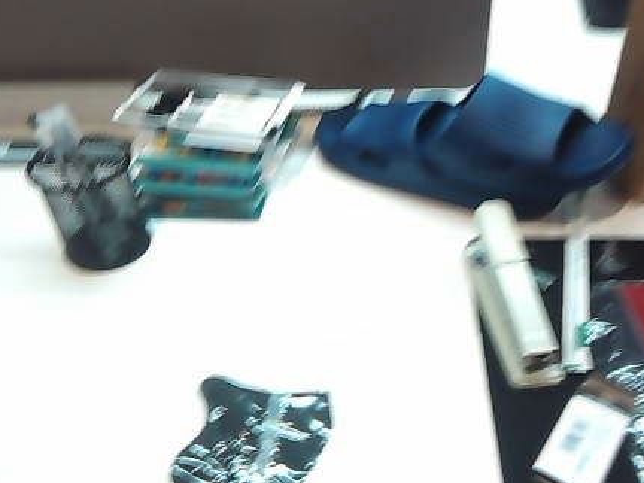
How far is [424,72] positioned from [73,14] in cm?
41.2

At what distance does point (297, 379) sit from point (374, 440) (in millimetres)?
80

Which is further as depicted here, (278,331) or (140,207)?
(140,207)

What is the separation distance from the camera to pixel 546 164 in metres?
0.60

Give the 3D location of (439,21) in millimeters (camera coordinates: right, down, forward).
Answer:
(131, -246, 761)

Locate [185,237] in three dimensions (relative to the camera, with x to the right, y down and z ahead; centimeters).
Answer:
(-13.4, -0.4, 66.8)

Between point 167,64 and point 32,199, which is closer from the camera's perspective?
point 32,199

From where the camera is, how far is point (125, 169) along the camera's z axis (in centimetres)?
60.5

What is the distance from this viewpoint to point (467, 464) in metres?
0.46

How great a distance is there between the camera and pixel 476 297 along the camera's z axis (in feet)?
1.90

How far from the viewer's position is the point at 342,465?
0.46m

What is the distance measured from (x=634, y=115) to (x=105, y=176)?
0.49 meters

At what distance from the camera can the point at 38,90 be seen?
82.7 centimetres

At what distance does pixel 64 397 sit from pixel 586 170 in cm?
47.3

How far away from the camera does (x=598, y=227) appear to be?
644 millimetres

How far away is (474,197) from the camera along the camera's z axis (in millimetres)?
658

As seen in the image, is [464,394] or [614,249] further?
[614,249]

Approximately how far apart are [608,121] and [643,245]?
13.2cm

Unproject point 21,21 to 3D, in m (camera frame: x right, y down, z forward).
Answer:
(-0.352, -0.258, 0.806)

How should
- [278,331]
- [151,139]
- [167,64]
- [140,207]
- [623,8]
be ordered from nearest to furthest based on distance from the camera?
[278,331] → [140,207] → [151,139] → [167,64] → [623,8]

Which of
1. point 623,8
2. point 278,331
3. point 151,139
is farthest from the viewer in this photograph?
point 623,8

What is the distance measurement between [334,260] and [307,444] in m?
0.20

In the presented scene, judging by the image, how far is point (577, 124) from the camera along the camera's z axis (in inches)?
24.95
